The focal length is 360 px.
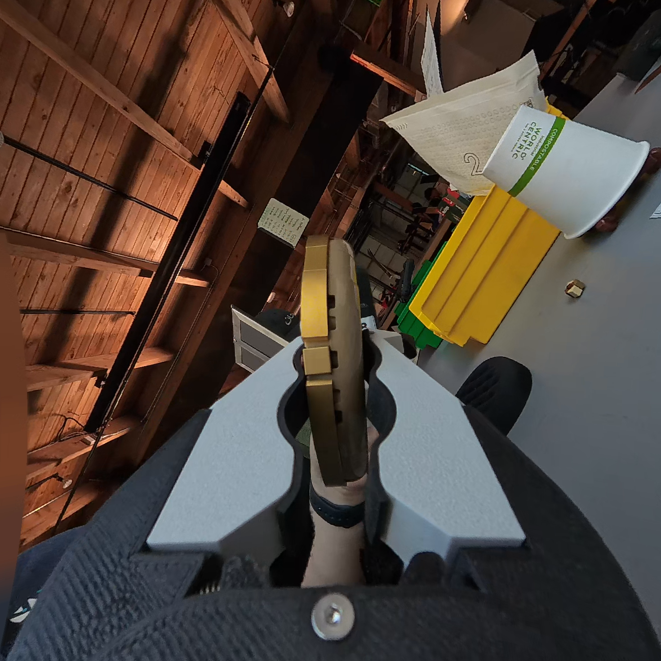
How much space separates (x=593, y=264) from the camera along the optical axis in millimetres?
327

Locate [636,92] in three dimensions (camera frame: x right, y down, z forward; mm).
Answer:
(396, -301, 491)

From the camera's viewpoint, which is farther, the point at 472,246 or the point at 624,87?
the point at 624,87

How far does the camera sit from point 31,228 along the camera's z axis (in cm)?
292.2

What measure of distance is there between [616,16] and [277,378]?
103.84 inches

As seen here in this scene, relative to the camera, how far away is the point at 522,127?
0.33 meters

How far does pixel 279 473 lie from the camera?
0.241 ft

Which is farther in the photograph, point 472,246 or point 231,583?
point 472,246

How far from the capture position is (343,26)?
5.08 meters

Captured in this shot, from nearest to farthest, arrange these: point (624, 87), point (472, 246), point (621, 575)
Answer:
point (621, 575)
point (472, 246)
point (624, 87)

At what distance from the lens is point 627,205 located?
33.1 cm

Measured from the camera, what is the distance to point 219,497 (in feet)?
0.23

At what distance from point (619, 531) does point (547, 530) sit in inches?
5.55

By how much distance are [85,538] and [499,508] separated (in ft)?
0.25

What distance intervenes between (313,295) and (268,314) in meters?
1.14

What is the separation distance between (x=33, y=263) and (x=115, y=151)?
1.15m

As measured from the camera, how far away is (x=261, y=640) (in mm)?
44

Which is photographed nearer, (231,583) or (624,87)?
(231,583)

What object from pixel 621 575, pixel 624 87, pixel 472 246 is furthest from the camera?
pixel 624 87

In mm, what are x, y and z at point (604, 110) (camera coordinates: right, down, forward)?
(436, -343, 603)

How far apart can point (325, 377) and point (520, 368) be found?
10.61 inches

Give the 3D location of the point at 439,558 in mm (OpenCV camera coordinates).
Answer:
(18, 38, 56)

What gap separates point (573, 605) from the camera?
0.05 m
